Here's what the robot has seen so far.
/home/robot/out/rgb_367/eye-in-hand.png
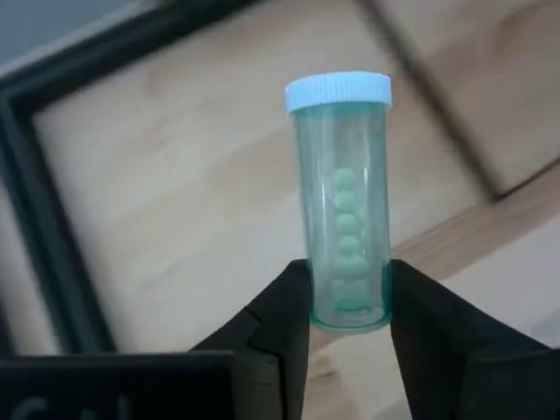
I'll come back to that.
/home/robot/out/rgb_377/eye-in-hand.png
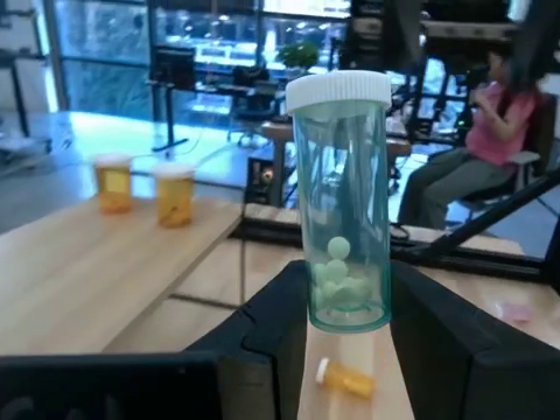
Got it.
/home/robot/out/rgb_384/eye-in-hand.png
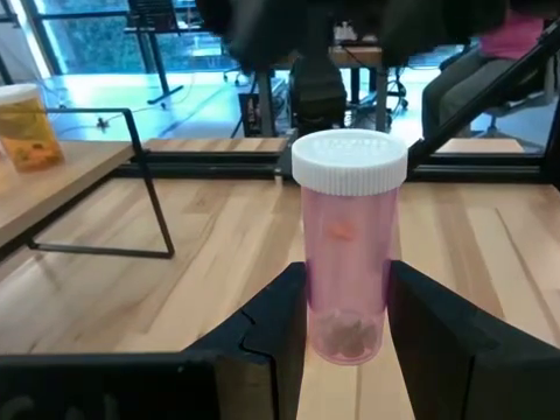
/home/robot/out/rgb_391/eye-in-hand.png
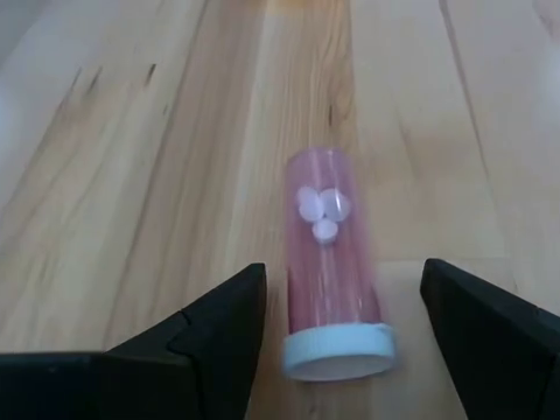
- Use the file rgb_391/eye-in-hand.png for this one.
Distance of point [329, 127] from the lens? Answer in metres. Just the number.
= 0.119
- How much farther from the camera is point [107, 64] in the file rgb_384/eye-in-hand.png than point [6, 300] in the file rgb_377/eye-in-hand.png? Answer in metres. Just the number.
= 4.187
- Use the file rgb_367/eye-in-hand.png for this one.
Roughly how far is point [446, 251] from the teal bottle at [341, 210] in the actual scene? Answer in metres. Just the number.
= 0.148
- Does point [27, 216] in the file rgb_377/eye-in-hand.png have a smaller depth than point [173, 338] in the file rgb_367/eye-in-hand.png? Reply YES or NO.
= NO
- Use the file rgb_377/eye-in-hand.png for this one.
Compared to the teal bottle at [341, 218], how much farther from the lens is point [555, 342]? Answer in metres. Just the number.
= 0.403
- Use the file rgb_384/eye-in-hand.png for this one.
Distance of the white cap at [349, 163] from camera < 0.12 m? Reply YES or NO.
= YES
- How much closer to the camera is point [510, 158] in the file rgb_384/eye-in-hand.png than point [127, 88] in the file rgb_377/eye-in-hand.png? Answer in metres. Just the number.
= 4.023
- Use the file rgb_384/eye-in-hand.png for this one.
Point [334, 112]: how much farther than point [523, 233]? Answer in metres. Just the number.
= 0.134
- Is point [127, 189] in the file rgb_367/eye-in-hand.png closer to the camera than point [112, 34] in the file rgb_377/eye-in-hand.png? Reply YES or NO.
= YES
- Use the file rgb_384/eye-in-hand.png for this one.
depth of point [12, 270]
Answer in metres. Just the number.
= 0.482
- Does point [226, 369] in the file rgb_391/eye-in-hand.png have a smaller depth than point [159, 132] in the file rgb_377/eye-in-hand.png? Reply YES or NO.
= YES
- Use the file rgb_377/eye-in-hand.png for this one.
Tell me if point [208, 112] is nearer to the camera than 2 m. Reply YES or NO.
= NO
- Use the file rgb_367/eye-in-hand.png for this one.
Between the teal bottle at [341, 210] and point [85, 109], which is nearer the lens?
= teal bottle at [341, 210]
